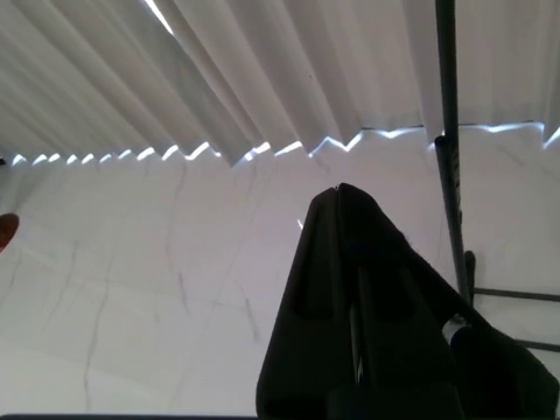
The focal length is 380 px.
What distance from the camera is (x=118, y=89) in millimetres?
1850

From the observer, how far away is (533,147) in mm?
1285

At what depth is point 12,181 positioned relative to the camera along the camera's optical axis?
8.670 ft

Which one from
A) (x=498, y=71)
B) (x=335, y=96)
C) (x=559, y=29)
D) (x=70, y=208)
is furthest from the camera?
(x=70, y=208)

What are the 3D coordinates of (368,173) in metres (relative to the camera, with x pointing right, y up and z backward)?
(0.360, 0.149, -1.525)

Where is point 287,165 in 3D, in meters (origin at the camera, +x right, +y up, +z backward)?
(0.038, 0.204, -1.732)

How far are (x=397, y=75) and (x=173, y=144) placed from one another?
125.4 cm

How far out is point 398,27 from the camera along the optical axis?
47.39 inches

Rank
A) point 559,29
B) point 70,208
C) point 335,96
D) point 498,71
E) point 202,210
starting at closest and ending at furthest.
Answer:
point 559,29 → point 498,71 → point 335,96 → point 202,210 → point 70,208

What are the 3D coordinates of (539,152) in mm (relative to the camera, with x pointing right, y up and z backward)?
(915, 204, -1266)

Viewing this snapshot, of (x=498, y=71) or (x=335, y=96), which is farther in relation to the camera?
(x=335, y=96)

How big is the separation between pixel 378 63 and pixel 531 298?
0.921 meters

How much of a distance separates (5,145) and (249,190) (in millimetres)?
1950

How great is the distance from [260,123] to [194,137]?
0.463 m

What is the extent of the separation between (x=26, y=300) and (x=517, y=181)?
2.265m

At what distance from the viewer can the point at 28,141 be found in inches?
98.93

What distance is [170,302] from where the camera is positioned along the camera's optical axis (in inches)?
62.42

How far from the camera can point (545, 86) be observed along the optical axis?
1.211 m

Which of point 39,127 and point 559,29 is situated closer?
point 559,29

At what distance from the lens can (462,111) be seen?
1.412 m

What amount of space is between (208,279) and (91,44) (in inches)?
43.54

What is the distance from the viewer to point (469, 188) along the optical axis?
4.252ft
